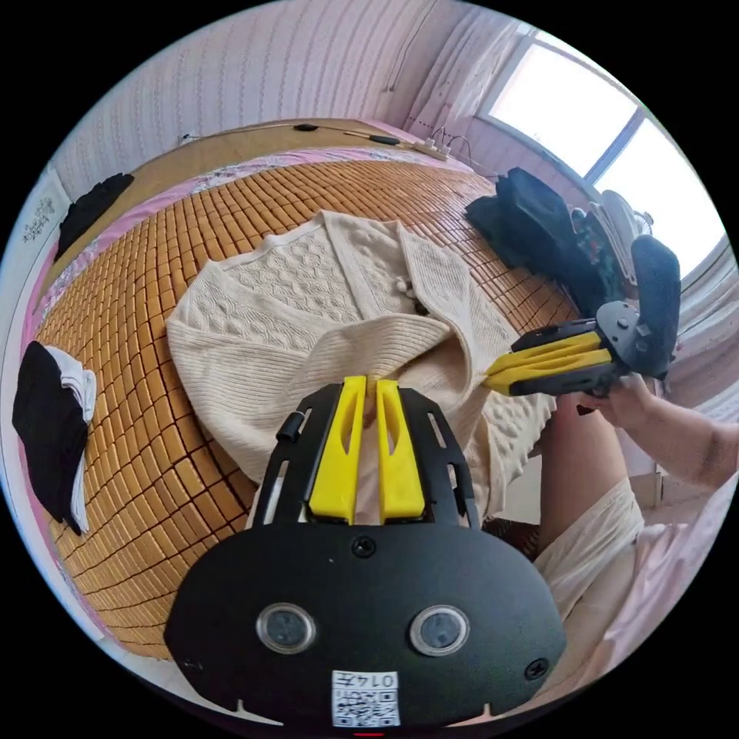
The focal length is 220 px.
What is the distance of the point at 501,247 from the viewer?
0.47 meters

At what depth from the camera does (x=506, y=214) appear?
0.43 m

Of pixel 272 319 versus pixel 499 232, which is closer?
pixel 272 319

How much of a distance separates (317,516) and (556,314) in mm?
726

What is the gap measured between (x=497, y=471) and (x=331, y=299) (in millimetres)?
340

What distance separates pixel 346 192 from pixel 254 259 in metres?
0.32

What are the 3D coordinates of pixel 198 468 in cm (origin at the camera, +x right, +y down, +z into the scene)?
(-19.1, 10.0, 17.9)

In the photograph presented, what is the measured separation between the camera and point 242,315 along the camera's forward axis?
246 mm

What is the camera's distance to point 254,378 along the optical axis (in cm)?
22.5

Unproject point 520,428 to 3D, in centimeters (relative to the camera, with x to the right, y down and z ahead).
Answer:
(23.9, 8.2, 29.4)

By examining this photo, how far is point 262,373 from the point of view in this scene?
22.9cm

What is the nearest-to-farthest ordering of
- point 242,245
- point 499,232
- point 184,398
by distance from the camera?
point 184,398
point 242,245
point 499,232

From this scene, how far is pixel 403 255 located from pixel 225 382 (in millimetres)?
348

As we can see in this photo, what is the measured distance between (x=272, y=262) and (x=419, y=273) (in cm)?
23.9

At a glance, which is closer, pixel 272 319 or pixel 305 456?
pixel 305 456

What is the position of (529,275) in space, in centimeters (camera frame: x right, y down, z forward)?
(46.2, -29.7, 49.4)

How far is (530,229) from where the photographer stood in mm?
404

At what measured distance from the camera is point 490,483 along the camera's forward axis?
0.25 metres

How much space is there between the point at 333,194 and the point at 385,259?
259 millimetres

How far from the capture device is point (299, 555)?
0.04 meters

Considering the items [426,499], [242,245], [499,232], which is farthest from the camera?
[499,232]

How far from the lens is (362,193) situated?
16.81 inches

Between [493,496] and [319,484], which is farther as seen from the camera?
[493,496]
